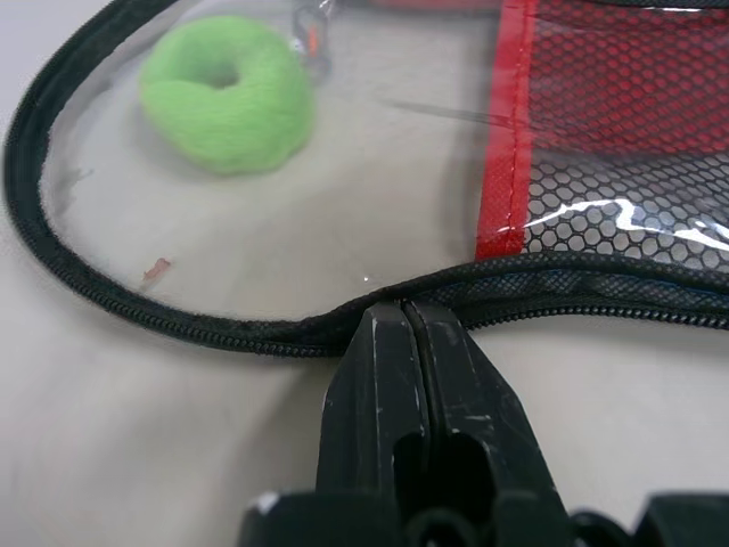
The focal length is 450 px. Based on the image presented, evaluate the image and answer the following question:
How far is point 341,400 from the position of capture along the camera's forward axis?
0.07 m

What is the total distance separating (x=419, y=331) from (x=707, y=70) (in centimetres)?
11.6

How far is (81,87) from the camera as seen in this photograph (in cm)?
14.1

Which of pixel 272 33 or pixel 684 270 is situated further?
pixel 272 33

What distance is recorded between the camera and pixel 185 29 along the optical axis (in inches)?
5.07

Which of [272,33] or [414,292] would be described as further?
[272,33]

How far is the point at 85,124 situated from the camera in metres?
0.14

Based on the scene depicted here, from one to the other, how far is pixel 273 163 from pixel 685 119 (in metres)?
0.11

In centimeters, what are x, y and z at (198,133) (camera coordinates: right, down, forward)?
(-4.5, -3.8, 12.0)

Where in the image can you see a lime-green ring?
[228,108]

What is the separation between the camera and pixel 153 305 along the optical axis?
0.341 ft

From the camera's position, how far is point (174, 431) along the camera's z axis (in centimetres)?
9.4

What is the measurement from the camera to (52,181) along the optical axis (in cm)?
12.8

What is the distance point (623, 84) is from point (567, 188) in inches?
1.74

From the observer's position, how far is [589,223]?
0.10 meters

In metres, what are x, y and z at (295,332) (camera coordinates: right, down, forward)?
(-0.014, 0.011, 0.091)

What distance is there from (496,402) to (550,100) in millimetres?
89
